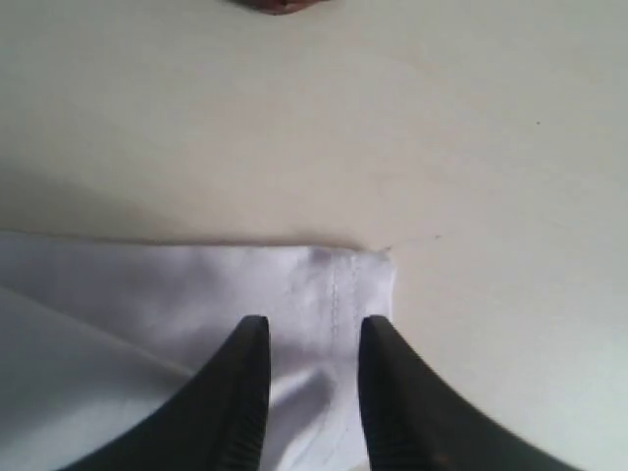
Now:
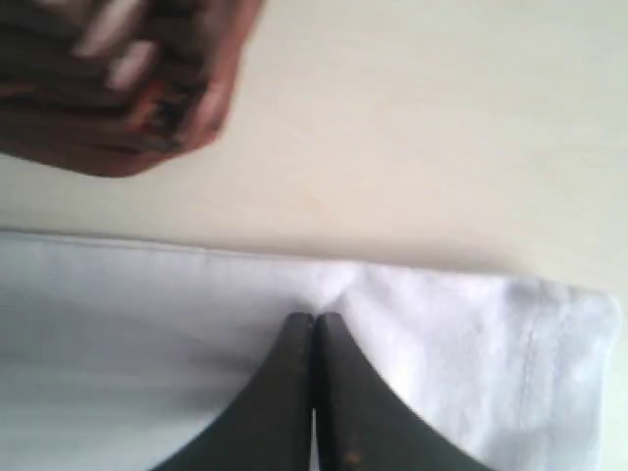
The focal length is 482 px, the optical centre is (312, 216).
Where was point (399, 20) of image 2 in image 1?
out of view
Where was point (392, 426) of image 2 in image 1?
on the gripper
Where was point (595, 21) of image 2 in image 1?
out of view
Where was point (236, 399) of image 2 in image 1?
on the gripper
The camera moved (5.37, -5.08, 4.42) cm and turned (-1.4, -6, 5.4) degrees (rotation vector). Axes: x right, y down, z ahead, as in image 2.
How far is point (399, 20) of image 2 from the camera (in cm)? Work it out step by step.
In image 1: out of view, so can't triangulate
Depth by eye ≈ 12.7 cm
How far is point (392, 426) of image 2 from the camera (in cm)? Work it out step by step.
In image 1: it moves with the camera, so can't triangulate
Depth by eye ≈ 7.2 cm
